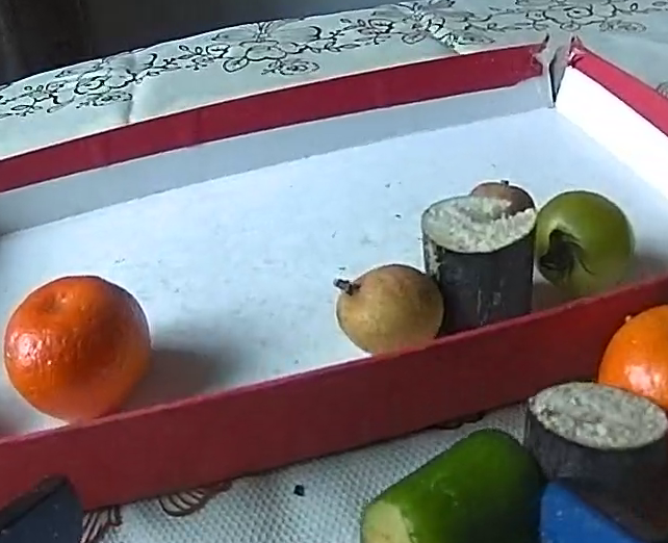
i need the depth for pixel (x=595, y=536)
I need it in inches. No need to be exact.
5 in
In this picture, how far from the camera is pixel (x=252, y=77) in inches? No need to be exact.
19 in
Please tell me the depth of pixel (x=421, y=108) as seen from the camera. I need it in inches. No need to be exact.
14 in
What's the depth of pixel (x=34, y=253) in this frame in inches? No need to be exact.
12 in
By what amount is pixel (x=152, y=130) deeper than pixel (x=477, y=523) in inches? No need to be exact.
7 in
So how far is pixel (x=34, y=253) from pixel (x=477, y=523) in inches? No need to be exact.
9 in
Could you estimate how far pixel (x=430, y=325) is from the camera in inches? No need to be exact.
9 in
